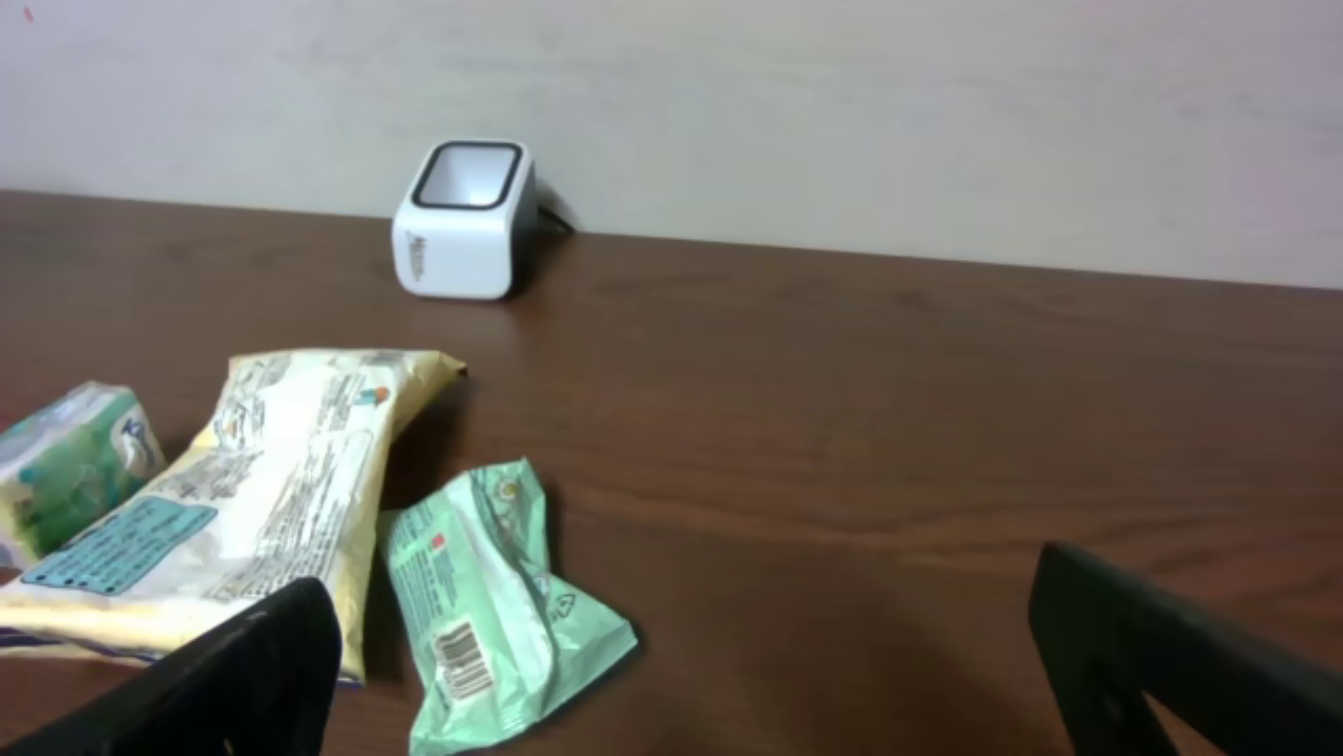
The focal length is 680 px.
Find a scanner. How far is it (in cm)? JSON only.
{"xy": [466, 217], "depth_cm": 46.5}
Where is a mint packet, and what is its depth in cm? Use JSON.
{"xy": [483, 610], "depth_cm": 23.6}
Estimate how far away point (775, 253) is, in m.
0.566
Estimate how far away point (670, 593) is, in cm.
28.5
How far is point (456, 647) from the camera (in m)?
0.227
